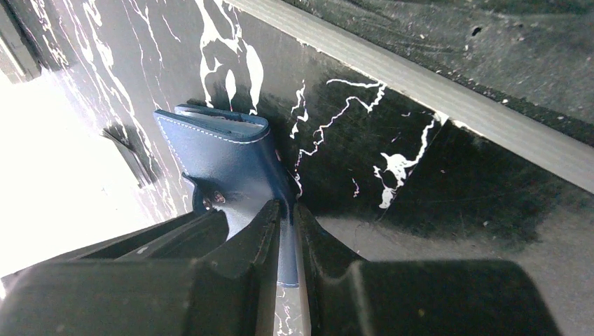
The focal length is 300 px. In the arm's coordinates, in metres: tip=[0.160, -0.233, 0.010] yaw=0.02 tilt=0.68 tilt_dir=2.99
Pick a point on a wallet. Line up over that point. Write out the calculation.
Wallet: pixel (219, 140)
Spot straight below the gripper: (292, 201)
Error right in the picture ≈ -0.027 m
Error up in the picture ≈ 0.035 m
Picture right, in the arm's axes = (cos(yaw), sin(yaw)) = (cos(0.02), sin(0.02)) = (1.000, 0.020)
Picture up, in the arm's axes = (-sin(yaw), cos(yaw)) = (-0.020, 1.000)
Move = error right × picture right + error up × picture up = -0.027 × (1.000, 0.020) + 0.035 × (-0.020, 1.000) = (-0.028, 0.034) m
Goal = tip + move = (0.160, -0.233) + (-0.028, 0.034) = (0.132, -0.199) m
Distance to move = √((-0.028)² + 0.034²) = 0.044 m
Already lined up (within 0.02 m)? 0.044 ≥ 0.02, so no
